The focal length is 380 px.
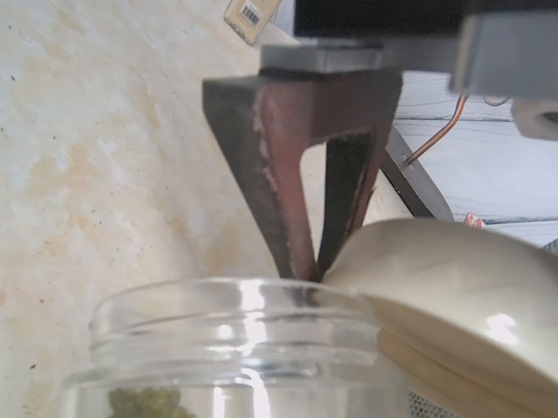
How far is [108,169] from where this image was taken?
207mm

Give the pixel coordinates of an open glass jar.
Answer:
(233,417)

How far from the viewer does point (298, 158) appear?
9.2 centimetres

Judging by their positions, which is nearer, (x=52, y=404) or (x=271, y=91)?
(x=271, y=91)

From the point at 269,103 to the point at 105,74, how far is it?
0.21m

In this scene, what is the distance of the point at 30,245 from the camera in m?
0.15

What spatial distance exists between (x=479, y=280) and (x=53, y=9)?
0.28 m

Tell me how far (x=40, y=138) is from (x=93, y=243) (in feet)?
0.19

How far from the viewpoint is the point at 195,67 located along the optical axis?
0.34 m

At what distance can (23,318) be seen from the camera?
0.13 meters

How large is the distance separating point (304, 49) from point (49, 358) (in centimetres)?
13.2

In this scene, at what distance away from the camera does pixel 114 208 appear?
19.6cm

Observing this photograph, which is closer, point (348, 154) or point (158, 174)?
point (348, 154)

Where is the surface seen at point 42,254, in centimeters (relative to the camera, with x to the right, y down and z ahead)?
(-10.3, 1.8, 15.4)

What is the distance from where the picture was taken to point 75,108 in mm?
215

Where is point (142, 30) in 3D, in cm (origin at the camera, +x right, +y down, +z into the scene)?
(-10.9, -12.7, 31.3)

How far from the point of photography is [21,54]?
210mm

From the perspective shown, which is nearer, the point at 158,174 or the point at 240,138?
the point at 240,138

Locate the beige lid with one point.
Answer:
(496, 347)
